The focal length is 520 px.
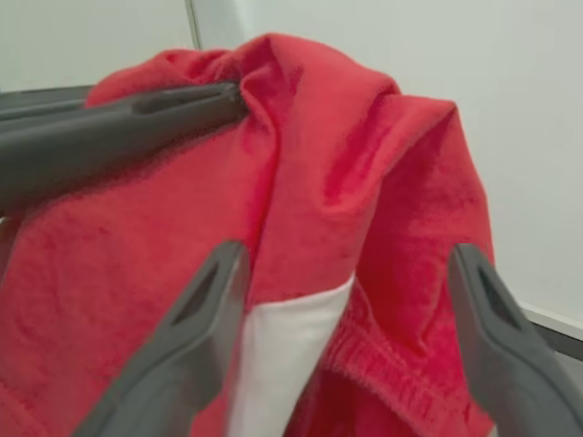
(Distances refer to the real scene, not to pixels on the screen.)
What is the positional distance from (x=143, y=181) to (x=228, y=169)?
2.3 cm

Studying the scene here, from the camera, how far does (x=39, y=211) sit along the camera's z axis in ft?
0.431

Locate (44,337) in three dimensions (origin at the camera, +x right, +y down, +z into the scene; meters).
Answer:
(-0.057, 0.028, 0.125)

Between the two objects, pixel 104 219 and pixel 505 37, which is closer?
pixel 104 219

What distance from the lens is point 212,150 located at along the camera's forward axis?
5.32 inches

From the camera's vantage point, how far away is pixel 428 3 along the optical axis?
0.729 m

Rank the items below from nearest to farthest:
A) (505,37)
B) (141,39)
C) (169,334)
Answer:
(169,334)
(505,37)
(141,39)

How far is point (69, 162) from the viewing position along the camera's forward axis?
134 mm

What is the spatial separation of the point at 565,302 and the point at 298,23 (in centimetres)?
66.3

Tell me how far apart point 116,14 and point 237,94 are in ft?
2.381

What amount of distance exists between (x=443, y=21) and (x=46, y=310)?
723 millimetres

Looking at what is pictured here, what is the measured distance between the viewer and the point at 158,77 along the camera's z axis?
0.150 m

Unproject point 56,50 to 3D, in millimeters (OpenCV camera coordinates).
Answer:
(-319, -230, 737)

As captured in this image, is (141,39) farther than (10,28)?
Yes

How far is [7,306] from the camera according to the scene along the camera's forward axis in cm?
12.8

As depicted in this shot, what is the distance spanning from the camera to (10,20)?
0.687m

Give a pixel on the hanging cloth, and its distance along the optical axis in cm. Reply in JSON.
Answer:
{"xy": [335, 143], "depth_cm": 11.2}

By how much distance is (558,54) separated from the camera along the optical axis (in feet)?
2.026
